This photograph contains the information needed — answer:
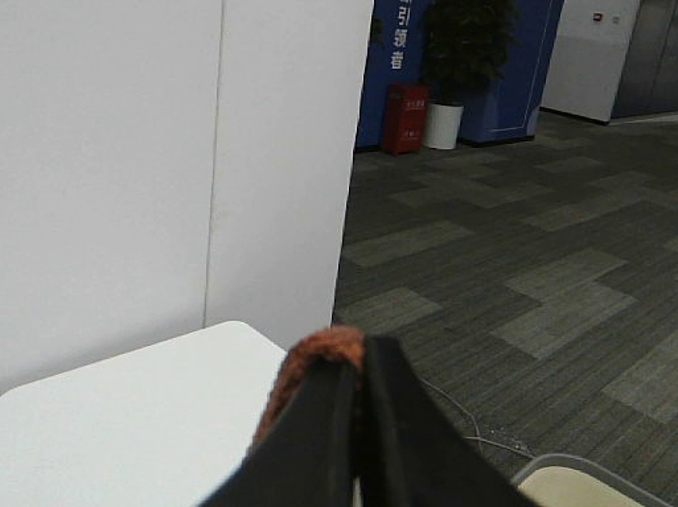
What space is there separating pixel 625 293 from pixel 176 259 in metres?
2.863

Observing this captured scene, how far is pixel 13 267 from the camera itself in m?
0.947

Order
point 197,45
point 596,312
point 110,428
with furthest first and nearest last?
point 596,312 → point 197,45 → point 110,428

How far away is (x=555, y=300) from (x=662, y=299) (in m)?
0.611

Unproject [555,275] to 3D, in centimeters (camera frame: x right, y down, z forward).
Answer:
(117.0, 11.7, 351.8)

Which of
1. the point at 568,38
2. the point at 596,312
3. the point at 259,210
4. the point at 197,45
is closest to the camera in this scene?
the point at 197,45

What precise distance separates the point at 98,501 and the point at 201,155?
555 mm

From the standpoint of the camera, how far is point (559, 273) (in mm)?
3542

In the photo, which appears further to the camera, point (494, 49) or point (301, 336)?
point (494, 49)

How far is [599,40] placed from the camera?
710.1 centimetres

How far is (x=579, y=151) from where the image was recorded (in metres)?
6.223

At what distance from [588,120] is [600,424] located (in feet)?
19.569

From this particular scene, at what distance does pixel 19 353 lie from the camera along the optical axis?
1.002 metres

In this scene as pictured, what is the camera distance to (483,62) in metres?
5.557

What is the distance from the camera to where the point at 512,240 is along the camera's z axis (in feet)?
12.789

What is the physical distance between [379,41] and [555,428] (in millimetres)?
3498

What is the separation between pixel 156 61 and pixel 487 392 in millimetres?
1881

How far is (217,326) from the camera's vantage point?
1.223 meters

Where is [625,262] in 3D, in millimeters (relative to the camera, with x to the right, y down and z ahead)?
(1669, 49, 3788)

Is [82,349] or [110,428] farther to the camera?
[82,349]

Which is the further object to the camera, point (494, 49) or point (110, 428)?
point (494, 49)

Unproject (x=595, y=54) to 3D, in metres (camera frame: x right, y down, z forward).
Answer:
(2.870, -2.227, 7.162)

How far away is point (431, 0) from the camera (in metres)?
5.428
